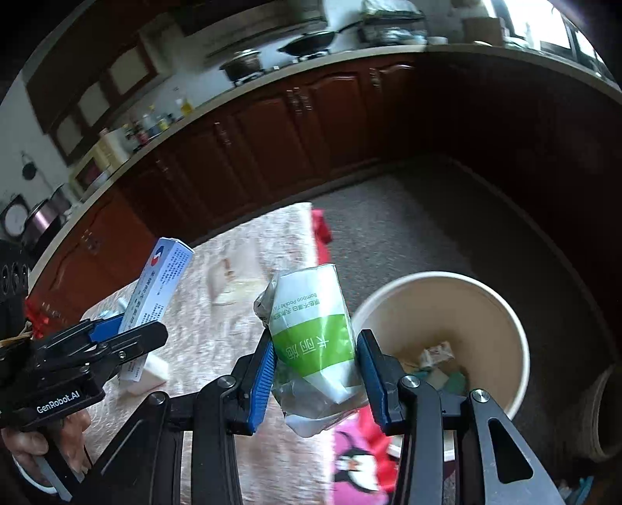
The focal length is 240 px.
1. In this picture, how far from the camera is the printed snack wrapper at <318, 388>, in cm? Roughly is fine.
9 centimetres
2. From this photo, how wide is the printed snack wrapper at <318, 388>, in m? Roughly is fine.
0.04 metres
